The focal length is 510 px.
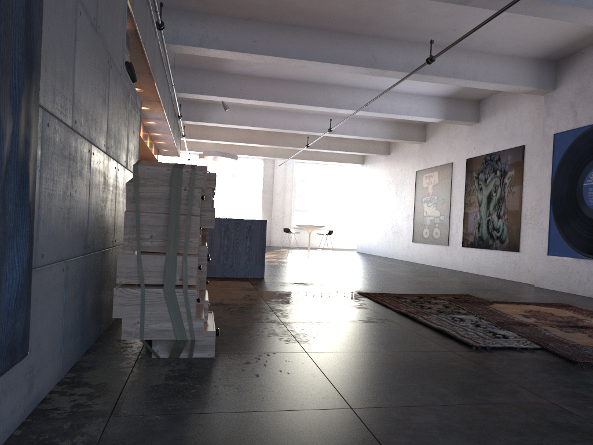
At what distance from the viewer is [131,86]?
4.78 meters

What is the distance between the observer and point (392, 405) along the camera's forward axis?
2.56 metres

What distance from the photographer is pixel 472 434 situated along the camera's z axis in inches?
88.0

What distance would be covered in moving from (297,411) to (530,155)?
8898mm

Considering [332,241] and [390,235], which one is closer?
[390,235]

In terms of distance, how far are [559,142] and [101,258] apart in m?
7.82

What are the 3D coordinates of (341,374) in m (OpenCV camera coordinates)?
(0.14, 0.84, 3.07)

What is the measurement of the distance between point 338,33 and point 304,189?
48.7 ft

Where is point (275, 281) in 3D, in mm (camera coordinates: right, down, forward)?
(-661, 752, 8008)

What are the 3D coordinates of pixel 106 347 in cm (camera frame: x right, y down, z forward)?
(-142, 76, 345)

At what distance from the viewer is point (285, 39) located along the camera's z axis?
790cm

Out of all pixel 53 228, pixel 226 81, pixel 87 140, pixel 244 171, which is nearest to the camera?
pixel 53 228

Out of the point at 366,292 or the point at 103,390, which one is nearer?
the point at 103,390

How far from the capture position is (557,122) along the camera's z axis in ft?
29.1

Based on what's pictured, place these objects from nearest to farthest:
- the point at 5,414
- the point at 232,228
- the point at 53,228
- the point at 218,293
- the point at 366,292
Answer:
the point at 5,414, the point at 53,228, the point at 218,293, the point at 366,292, the point at 232,228

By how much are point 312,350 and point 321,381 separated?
0.74 meters

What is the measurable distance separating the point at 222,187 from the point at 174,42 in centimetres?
1442

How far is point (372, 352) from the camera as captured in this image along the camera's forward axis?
3.67 metres

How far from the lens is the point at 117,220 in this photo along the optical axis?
171 inches

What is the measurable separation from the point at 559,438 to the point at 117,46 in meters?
3.88

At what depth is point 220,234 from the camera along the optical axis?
8304 mm

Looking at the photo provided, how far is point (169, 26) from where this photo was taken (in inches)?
296

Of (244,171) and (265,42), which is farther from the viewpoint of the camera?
(244,171)
